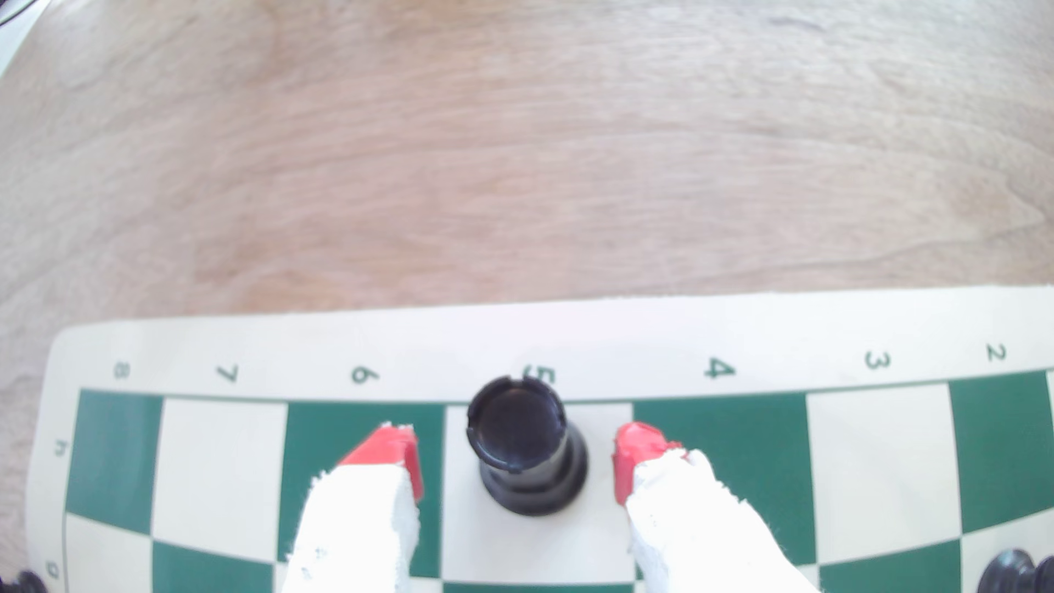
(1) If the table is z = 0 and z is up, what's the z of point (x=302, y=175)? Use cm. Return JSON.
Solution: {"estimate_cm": 0.0}
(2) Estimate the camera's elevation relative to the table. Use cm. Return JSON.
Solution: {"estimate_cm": 13.3}
